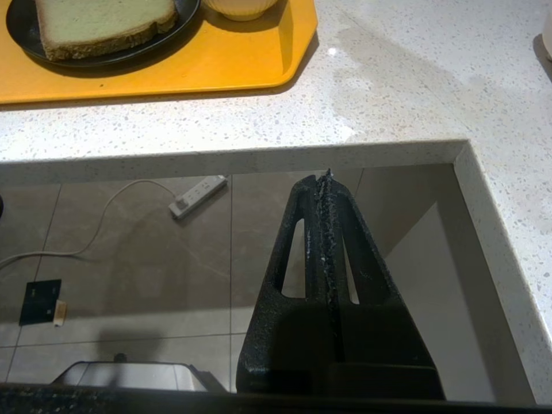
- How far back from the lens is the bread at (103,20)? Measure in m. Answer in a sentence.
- From where the picture was taken, the bread at (103,20) is about 0.370 metres away.
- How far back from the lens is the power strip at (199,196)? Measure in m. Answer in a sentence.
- From where the picture was taken, the power strip at (199,196) is about 1.252 metres away.
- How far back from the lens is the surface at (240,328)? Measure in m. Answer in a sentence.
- From where the picture was taken, the surface at (240,328) is about 1.068 metres away.
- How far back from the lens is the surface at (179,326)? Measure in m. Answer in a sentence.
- From where the picture was taken, the surface at (179,326) is about 1.072 metres away.
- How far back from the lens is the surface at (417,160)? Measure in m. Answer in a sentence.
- From where the picture was taken, the surface at (417,160) is about 0.350 metres away.
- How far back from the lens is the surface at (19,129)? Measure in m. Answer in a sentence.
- From where the picture was taken, the surface at (19,129) is about 0.339 metres away.
